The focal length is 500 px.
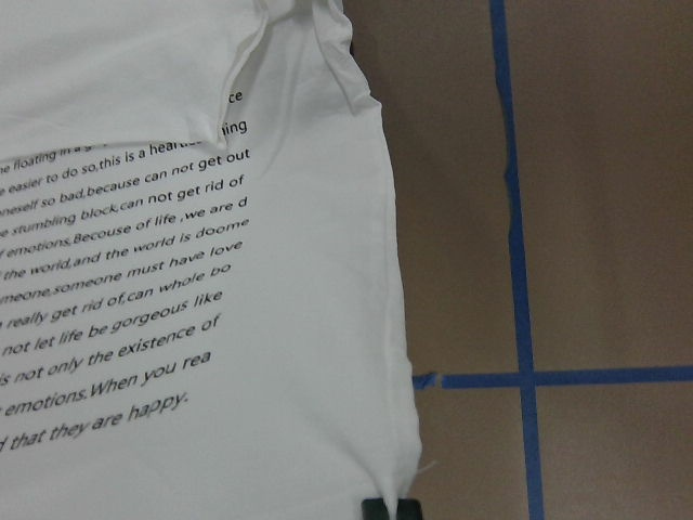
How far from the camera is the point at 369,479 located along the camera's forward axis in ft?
0.71

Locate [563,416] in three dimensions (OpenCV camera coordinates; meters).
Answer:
(0.148, 0.109, 0.344)

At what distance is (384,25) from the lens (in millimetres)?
366

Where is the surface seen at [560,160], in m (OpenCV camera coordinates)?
(0.145, -0.067, 0.342)

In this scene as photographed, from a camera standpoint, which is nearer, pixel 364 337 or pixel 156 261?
pixel 364 337

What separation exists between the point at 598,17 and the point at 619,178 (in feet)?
0.36

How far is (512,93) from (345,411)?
0.805ft

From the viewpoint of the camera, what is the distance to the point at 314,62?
317 mm

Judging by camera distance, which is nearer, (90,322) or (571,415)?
(90,322)

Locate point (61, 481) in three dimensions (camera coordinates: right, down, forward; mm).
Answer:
(-159, 124, 277)

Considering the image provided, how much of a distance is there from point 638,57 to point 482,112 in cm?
10.5

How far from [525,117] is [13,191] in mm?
349

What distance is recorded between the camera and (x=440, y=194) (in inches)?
14.20

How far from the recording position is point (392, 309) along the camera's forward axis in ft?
0.85

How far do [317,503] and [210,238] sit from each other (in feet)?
0.54

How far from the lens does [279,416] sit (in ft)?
0.85

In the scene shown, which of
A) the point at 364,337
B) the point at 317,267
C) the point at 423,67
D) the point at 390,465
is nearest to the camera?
the point at 390,465

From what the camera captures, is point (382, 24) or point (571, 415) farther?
point (382, 24)

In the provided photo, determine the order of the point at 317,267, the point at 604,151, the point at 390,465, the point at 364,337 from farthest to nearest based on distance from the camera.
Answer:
the point at 604,151 > the point at 317,267 > the point at 364,337 > the point at 390,465

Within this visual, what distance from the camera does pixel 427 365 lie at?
0.36 metres

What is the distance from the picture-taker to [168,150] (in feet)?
1.07

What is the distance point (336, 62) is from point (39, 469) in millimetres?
295

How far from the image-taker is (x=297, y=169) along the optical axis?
0.31m
